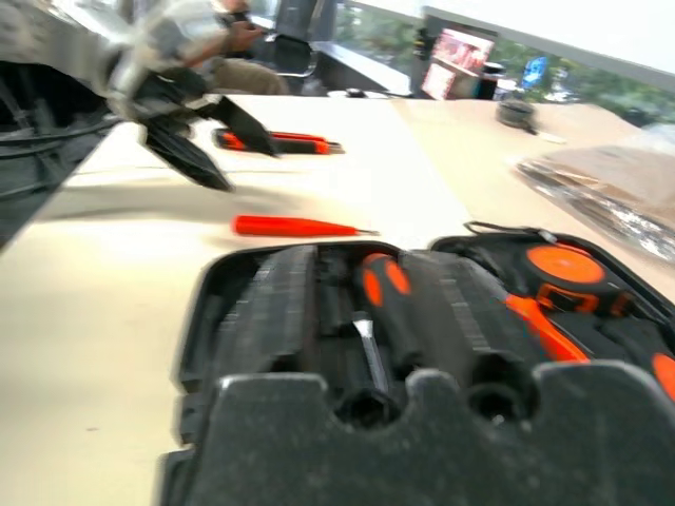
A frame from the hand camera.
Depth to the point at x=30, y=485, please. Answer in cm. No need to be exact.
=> 18 cm
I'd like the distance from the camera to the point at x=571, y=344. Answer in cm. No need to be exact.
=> 23 cm
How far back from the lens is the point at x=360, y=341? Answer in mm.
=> 241 mm
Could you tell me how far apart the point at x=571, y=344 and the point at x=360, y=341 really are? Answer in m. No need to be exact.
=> 0.12 m
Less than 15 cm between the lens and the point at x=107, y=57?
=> no
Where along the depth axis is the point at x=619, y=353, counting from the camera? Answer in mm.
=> 229 mm
